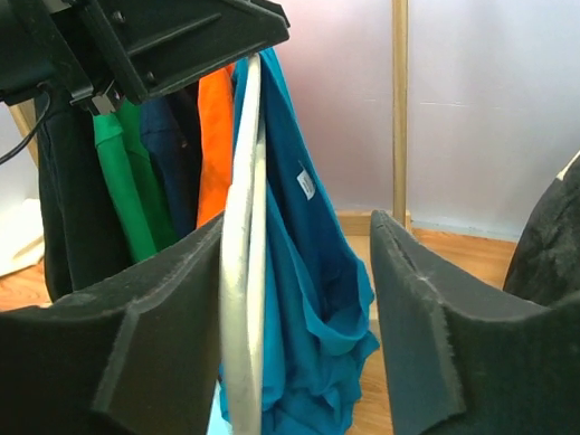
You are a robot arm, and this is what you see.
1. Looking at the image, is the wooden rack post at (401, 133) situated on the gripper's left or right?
Should be right.
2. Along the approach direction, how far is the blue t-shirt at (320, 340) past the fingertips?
4.8cm.
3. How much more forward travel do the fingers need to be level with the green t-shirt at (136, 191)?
Something like 15.5cm.
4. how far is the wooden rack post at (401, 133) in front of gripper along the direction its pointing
30.3cm in the pointing direction.
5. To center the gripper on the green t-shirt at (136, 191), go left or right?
The green t-shirt at (136, 191)? left.
